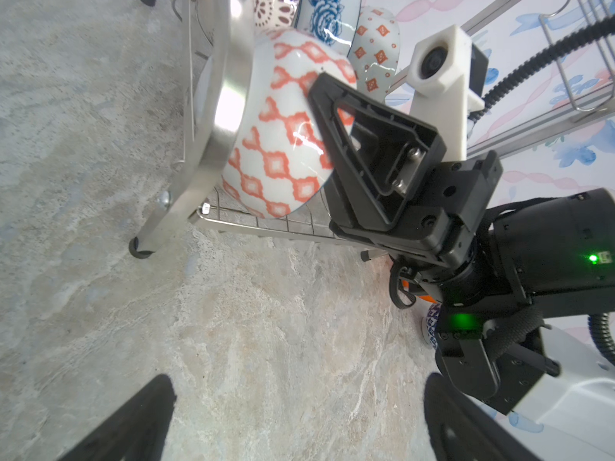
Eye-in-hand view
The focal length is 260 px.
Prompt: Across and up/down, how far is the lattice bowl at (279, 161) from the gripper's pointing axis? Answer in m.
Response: left by 0.011 meters, then up by 0.060 meters

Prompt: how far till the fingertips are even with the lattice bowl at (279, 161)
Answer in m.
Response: 0.073 meters

